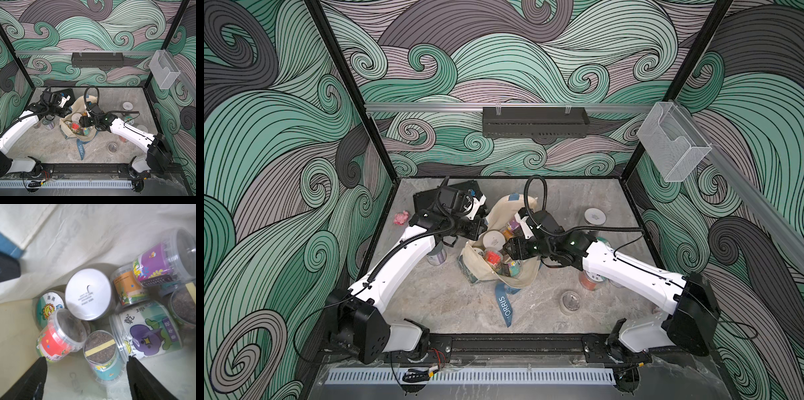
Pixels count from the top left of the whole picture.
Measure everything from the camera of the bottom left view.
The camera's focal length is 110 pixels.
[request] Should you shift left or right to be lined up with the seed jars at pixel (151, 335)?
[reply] right
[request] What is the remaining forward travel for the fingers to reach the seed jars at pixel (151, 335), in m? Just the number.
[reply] 0.061
